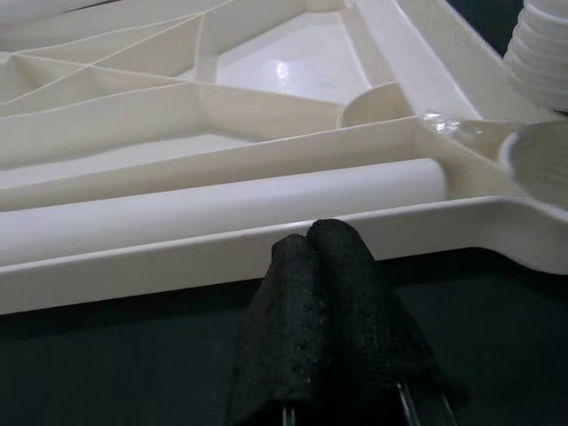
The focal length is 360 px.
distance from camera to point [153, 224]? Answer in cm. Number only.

13.5

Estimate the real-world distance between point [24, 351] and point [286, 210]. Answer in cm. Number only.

13.0

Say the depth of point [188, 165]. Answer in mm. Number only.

154

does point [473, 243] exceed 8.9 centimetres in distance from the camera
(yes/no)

yes

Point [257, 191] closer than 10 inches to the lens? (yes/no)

yes

